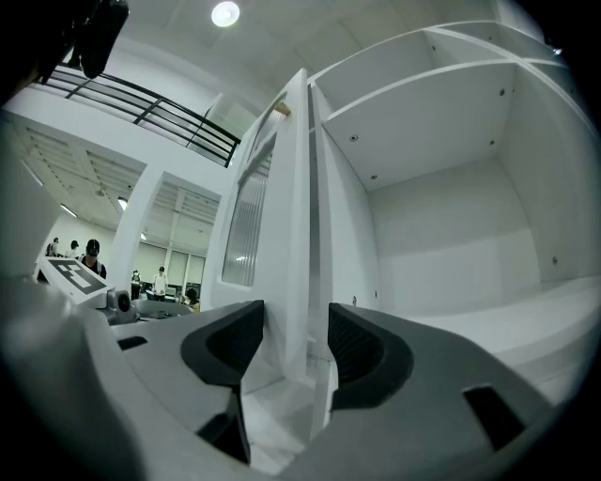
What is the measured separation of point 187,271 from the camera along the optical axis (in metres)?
5.11

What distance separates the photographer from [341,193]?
19.7 cm

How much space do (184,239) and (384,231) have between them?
5.23m

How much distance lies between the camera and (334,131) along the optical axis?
216 mm

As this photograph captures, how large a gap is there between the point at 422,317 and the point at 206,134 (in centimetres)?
298.3

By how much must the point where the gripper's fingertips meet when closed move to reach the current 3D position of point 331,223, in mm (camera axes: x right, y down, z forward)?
(42, -68, 46)

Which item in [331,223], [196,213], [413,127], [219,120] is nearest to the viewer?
[331,223]

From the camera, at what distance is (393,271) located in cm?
29.2

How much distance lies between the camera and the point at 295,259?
0.10 m

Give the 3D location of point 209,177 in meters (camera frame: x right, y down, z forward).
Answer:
(-1.148, -0.756, 1.556)

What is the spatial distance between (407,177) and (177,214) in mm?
3396

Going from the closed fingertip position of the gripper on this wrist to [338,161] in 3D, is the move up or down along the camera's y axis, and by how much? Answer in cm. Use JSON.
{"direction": "up", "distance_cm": 18.3}

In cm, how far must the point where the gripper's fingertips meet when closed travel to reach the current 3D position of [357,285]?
11.4

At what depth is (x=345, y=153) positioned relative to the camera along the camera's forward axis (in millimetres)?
262

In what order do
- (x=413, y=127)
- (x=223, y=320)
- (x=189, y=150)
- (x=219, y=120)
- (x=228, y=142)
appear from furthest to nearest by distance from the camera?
1. (x=219, y=120)
2. (x=228, y=142)
3. (x=189, y=150)
4. (x=413, y=127)
5. (x=223, y=320)

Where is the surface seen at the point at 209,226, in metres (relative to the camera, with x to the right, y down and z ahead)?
(-2.085, -0.220, 2.964)

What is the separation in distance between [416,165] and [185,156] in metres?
2.16

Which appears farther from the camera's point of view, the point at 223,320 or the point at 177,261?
the point at 177,261

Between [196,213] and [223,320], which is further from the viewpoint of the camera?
[196,213]

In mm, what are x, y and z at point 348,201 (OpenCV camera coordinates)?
(78, -56, 217)

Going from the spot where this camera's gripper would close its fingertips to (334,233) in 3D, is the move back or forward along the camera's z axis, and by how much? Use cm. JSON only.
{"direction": "forward", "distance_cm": 4.6}

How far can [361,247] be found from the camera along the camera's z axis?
22.5cm

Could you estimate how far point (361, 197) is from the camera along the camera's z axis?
0.30 metres

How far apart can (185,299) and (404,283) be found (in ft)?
21.41

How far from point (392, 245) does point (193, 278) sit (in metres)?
7.22

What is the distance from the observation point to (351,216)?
21.2cm

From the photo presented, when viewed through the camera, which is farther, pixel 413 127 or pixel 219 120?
pixel 219 120
